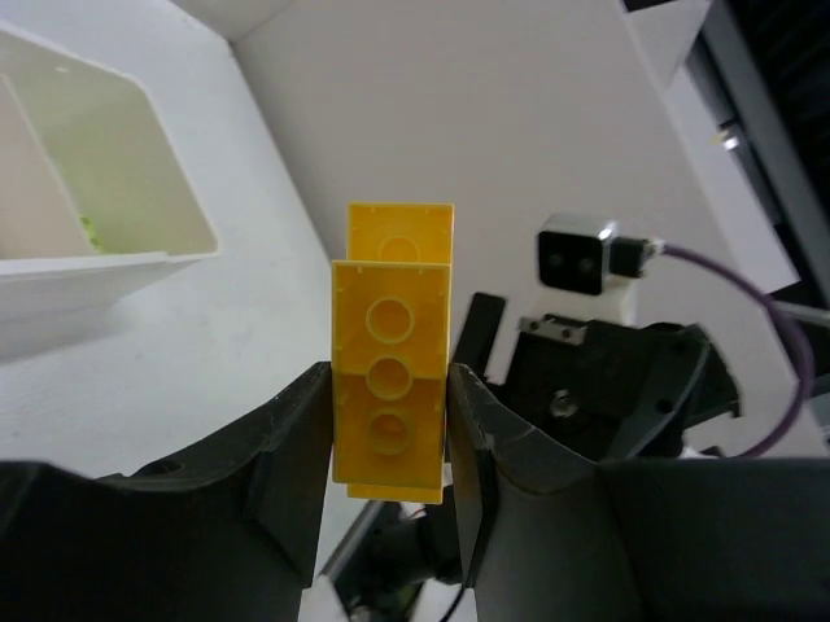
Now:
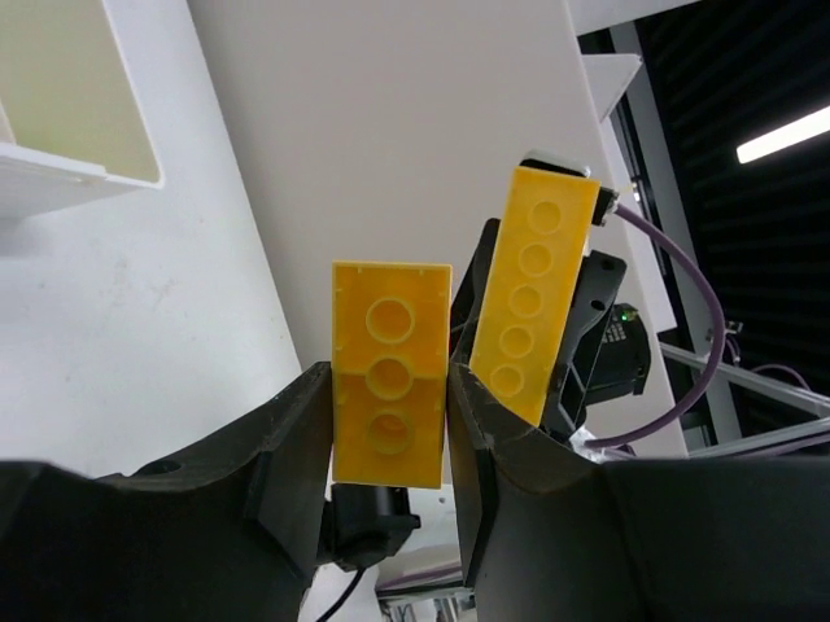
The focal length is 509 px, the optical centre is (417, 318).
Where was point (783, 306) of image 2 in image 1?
out of view
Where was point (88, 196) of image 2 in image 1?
[161, 275]
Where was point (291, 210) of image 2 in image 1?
hidden
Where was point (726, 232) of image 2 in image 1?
out of view
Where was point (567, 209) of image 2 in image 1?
moved
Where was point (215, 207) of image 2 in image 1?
[286, 248]
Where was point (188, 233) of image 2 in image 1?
[262, 279]
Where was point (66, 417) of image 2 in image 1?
hidden
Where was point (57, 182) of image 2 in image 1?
[130, 273]
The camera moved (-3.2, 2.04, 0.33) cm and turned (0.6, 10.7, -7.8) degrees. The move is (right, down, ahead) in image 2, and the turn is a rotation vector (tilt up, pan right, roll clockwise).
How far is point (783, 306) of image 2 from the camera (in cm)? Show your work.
Same point in image 1: out of view, so can't triangulate
Estimated depth ≈ 351.9 cm
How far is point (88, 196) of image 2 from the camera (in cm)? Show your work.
Same point in image 1: (161, 275)
Lens distortion: small
With the camera's turn undone = (161, 275) rotated by (-0.6, -10.7, 7.8) degrees = (38, 230)
Shift in x = 38 − 88 = -50 px
Pixels from centre = 38 − 417 = -379 px
Depth = (focal length × move right − pixels from centre × move ahead) / shift = (509 × (-3.2) − (-379) × 0.33) / (-50) = (-1628.8 − (-125.07)) / (-50) = -1503.73 / (-50) = 30.1 cm
